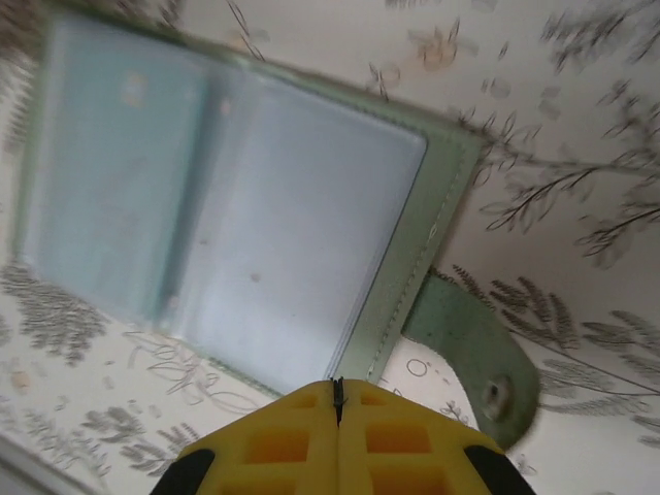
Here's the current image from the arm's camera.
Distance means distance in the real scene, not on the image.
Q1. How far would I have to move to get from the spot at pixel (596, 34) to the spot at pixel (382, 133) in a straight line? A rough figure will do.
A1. 59mm

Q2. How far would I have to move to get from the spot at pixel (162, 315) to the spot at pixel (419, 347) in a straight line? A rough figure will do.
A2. 90mm

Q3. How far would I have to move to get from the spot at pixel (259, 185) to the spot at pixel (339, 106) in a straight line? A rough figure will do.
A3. 35mm

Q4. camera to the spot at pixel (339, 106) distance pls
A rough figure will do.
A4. 123mm

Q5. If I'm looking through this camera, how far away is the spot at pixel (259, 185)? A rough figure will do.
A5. 128mm

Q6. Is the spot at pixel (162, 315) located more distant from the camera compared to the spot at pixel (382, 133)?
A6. yes

